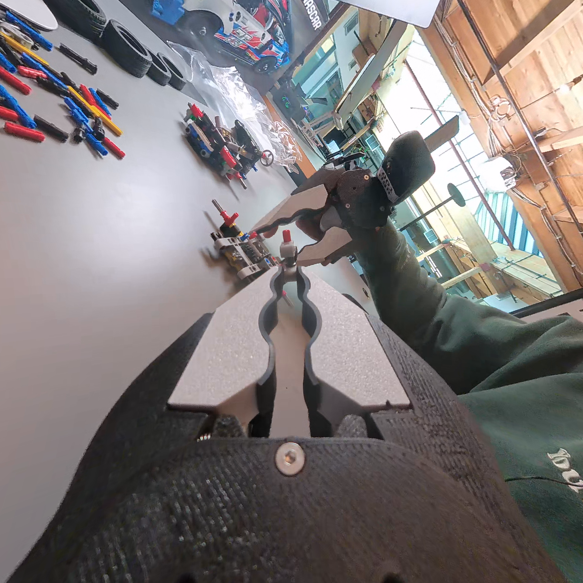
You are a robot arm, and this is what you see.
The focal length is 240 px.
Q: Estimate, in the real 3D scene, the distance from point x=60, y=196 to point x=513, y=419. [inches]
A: Best guess: 17.2 inches.
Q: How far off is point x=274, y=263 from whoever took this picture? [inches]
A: The camera is 10.0 inches from point x=274, y=263.
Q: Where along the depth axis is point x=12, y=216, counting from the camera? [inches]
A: Estimated at 4.5 inches.
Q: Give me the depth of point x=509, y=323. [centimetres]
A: Approximately 36.4 centimetres.
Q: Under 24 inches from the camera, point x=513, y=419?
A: yes
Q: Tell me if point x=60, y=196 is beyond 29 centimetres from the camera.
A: no
